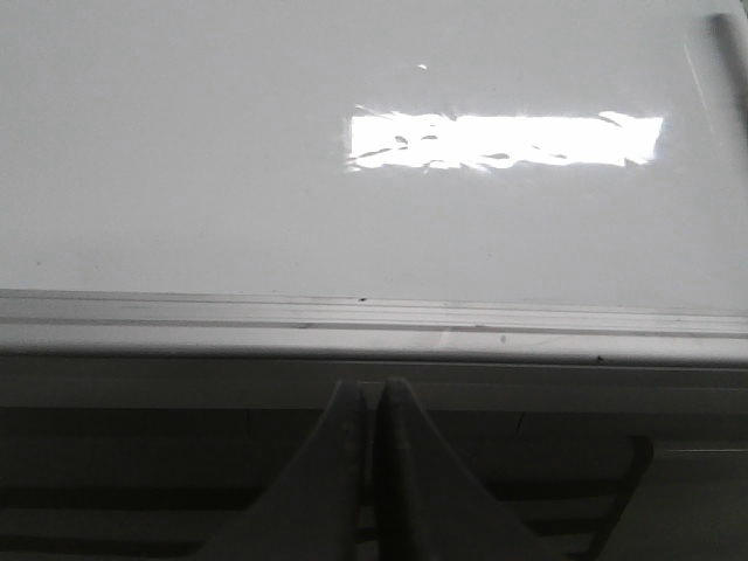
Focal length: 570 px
Input: Camera view: the dark bar at 727,59 left or right of the gripper? Answer in a sentence.
Output: Aligning the TCP with the dark bar at 727,59 requires a shift to the right.
Input: Report the distance the dark bar at 727,59 lies ahead of the fingertips along the gripper's heading. Answer in a sentence.
Output: Along the gripper's pointing direction, the dark bar at 727,59 lies ahead of the fingertips by 16.6 centimetres.
